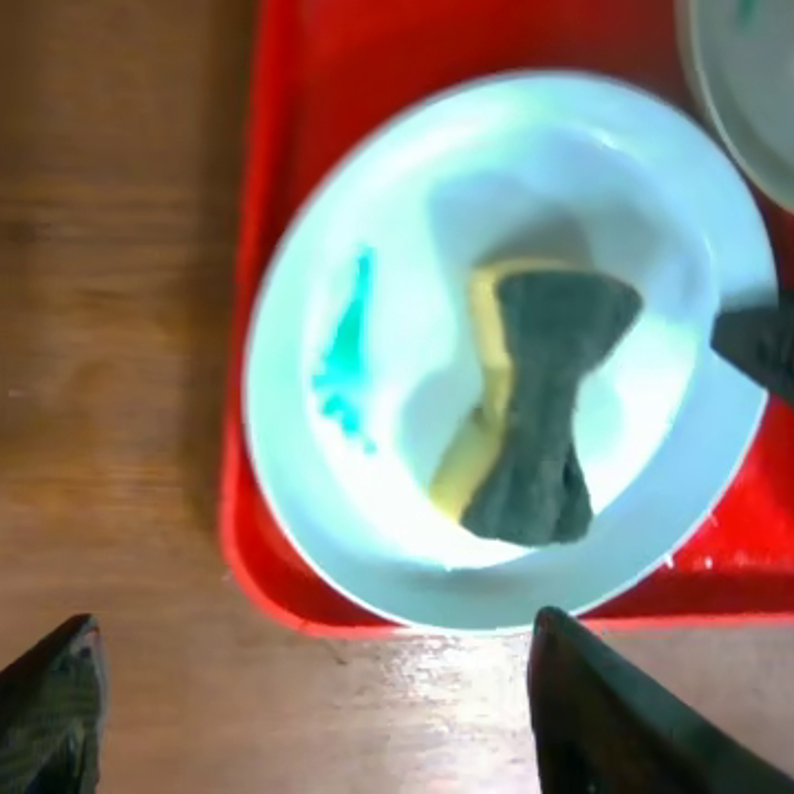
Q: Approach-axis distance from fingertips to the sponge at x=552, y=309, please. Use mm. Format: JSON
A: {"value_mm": 135}
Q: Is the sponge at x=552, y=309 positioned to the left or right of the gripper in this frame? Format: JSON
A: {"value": "right"}
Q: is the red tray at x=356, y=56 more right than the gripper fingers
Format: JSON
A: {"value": true}
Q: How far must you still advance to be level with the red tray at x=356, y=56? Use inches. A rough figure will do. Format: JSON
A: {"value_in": 7}
